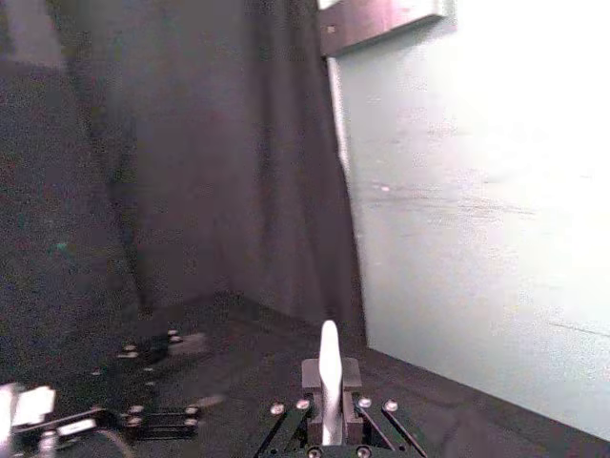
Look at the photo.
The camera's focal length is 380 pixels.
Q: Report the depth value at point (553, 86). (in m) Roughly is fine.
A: About 0.55 m
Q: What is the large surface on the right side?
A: A pale, scuffed wall or panel
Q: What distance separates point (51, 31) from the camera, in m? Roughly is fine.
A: About 0.61 m
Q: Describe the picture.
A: A gripper with a white tip points over a black-covered surface, with a dark curtain behind, a pale panel on the right and blurry black robot parts at the lower left.
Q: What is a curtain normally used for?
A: It is used to block light or screen off an area.
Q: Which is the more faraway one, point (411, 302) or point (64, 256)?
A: Point (411, 302)
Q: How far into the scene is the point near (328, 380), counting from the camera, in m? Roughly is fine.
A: About 0.14 m
